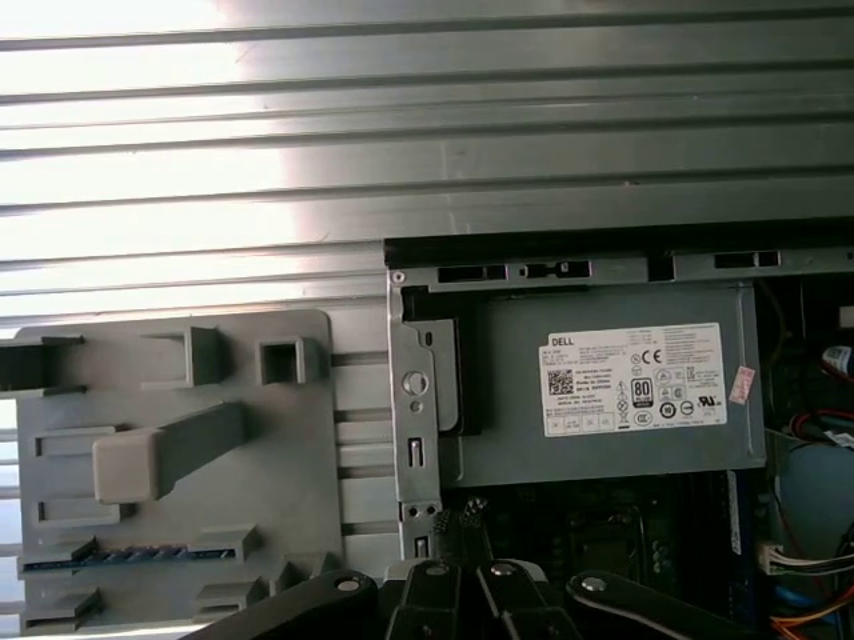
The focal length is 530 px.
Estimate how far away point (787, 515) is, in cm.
36.5
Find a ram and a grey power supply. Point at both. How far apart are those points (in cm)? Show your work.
Ram: pixel (134, 555), depth: about 35.0 cm
Grey power supply: pixel (601, 387), depth: about 21.9 cm
Gap in the image plane: about 29.7 cm
Depth gap = 35.0 - 21.9 = 13.1 cm
Straight-line distance = sqrt(gap in the image plane^2 + depth gap^2) = sqrt(29.7^2 + 13.1^2) = 32.5 cm
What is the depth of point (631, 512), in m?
0.357
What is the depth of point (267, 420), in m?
0.367
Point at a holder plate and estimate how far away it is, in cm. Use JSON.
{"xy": [300, 455], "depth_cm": 36.7}
